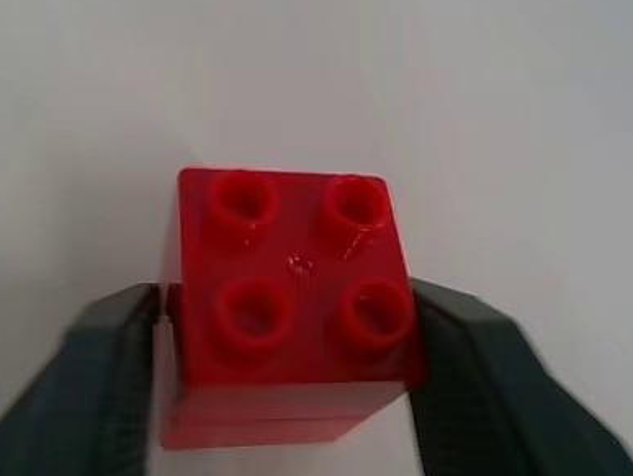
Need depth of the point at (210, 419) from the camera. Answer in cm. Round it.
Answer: 9 centimetres.
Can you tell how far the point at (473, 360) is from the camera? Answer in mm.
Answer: 75 millimetres.
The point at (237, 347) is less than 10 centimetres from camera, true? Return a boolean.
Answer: True
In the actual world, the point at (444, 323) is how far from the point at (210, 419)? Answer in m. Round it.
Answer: 0.04 metres.
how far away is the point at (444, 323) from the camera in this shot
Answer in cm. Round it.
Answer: 8 centimetres.
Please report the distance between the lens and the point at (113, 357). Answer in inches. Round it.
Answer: 3 inches.
